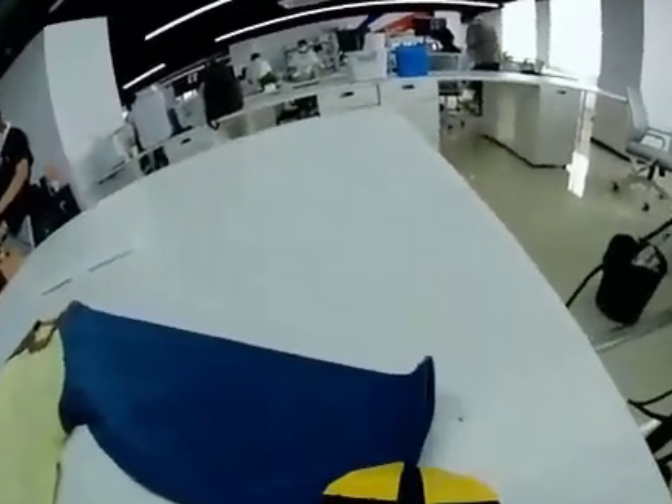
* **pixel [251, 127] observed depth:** 2905 mm
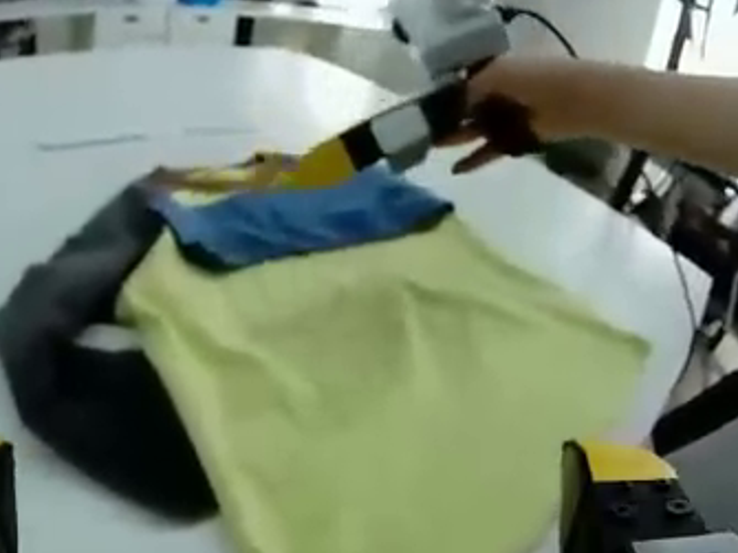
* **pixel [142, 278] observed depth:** 265 mm
